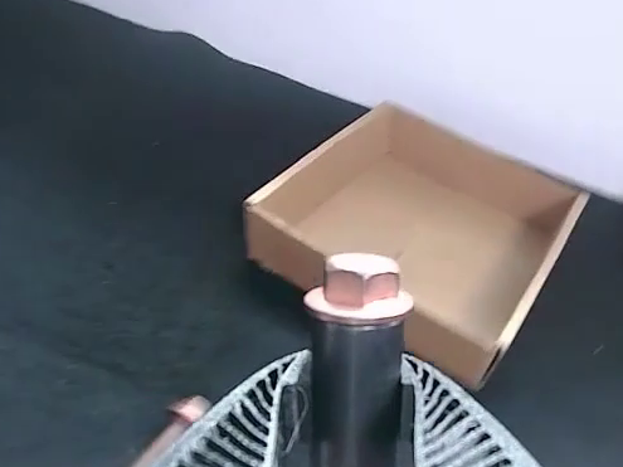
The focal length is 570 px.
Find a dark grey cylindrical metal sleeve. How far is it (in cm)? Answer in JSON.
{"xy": [355, 400], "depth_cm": 11.7}
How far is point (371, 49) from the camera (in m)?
0.440
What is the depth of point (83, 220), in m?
0.345
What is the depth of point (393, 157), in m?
0.426
